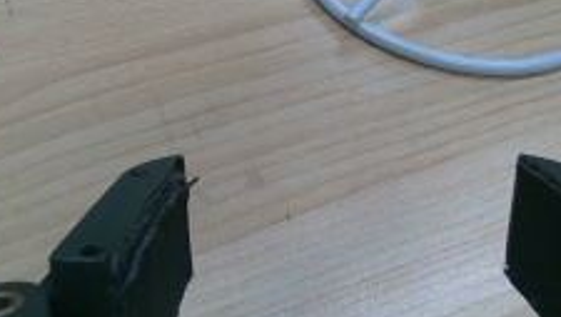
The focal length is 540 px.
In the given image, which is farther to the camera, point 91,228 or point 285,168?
point 285,168

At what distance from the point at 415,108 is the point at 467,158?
0.080ft

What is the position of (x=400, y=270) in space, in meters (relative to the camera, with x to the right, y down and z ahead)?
(0.033, 0.031, 0.149)

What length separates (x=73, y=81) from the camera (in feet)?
0.599

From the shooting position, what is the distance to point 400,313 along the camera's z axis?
0.142 meters

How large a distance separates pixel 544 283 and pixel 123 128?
5.10 inches

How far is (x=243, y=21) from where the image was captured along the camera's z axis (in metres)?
0.201

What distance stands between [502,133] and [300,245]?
0.258 feet

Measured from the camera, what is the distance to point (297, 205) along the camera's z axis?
15.9cm

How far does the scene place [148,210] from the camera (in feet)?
0.261

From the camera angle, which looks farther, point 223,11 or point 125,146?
point 223,11

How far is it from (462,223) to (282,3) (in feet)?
0.347

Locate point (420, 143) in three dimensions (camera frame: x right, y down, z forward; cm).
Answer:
(4.5, -0.5, 17.3)

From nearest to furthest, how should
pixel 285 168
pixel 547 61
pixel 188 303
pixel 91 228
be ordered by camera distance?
1. pixel 91 228
2. pixel 188 303
3. pixel 285 168
4. pixel 547 61

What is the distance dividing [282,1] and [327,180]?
8.1 cm

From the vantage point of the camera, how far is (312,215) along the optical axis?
0.517 feet

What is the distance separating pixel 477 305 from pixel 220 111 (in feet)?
0.319

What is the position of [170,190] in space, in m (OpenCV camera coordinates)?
(-0.017, 0.005, 0.087)

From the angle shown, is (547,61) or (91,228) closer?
(91,228)

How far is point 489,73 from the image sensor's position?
7.40 inches

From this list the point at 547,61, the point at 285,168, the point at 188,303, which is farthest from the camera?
the point at 547,61

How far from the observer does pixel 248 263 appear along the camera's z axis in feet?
0.489

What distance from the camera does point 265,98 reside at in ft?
0.594
